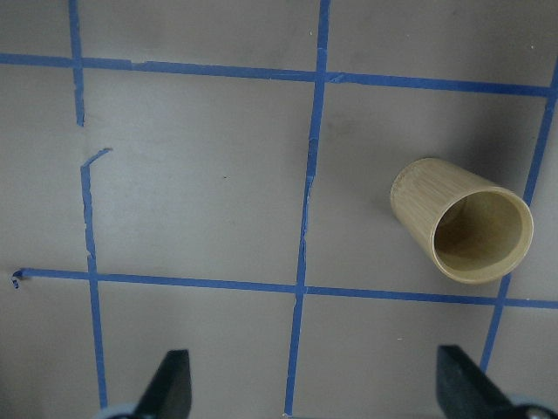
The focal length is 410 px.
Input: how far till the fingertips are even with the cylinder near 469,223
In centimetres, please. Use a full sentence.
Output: Along the gripper's pointing direction, the cylinder near 469,223 lies ahead of the fingertips by 23.4 centimetres.
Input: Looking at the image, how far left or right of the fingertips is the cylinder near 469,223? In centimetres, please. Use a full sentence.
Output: The arm's lateral step to align the jaws with the cylinder near 469,223 is 16.9 centimetres to the right.
